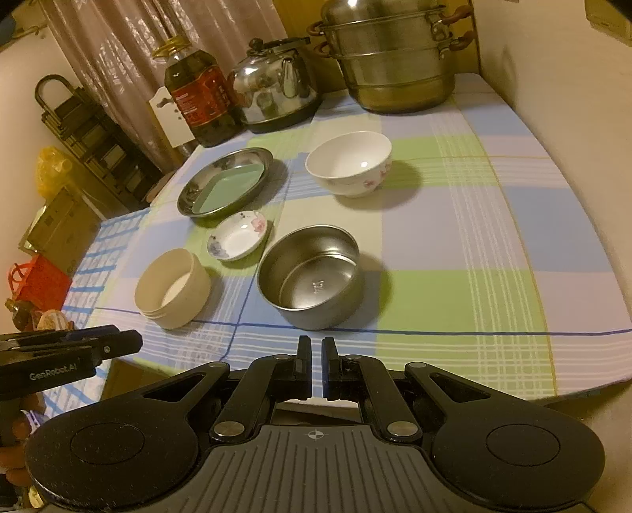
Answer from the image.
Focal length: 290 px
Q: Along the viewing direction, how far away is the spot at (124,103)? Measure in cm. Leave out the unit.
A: 163.8
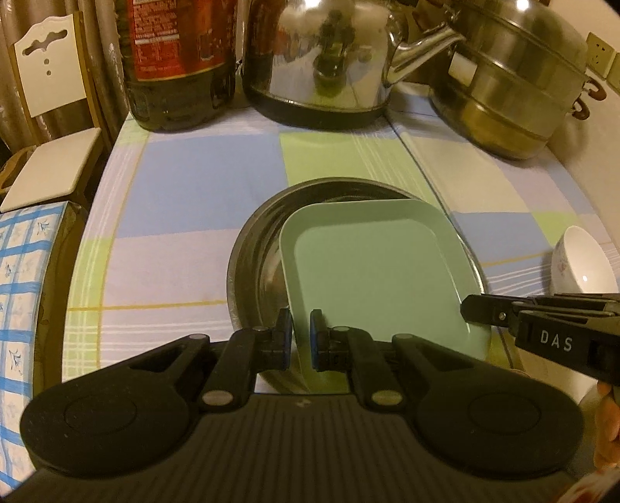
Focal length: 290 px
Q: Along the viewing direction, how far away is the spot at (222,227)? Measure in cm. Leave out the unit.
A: 25.5
